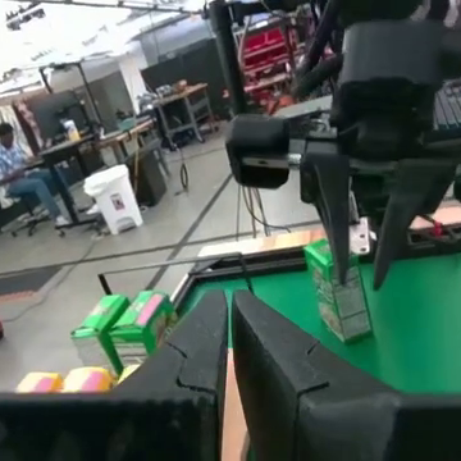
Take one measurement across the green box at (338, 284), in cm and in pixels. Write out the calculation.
True size ~ 13.3 cm
Opposite edges: (327, 242), (353, 341)
Size in the image = sqrt((353 - 327)**2 + (341 - 242)**2) = 102 px
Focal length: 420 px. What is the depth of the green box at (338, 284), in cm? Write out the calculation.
Depth = focal length * true size / size in the image = 420 * 13.3 / 102 = 54.8 cm
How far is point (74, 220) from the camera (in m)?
4.729
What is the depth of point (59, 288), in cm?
339.6
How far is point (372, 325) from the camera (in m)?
0.559
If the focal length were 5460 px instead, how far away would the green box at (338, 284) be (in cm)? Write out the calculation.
Depth = focal length * true size / size in the image = 5460 * 13.3 / 102 = 711.9 cm
